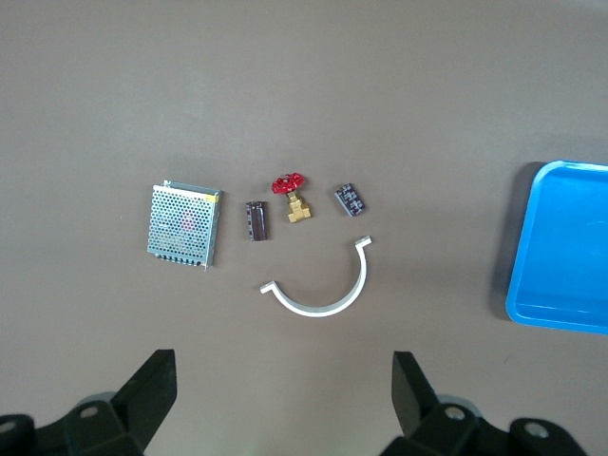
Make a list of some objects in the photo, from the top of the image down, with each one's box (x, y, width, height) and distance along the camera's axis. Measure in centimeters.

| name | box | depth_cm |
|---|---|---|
| blue plastic tray | [506, 162, 102, 172] | 60.5 |
| brass valve | [272, 173, 40, 50] | 56.5 |
| metal power supply | [147, 180, 75, 90] | 58.5 |
| black capacitor | [334, 183, 31, 34] | 57.8 |
| black capacitor | [246, 201, 22, 40] | 58.9 |
| white curved handle | [260, 236, 111, 81] | 61.3 |

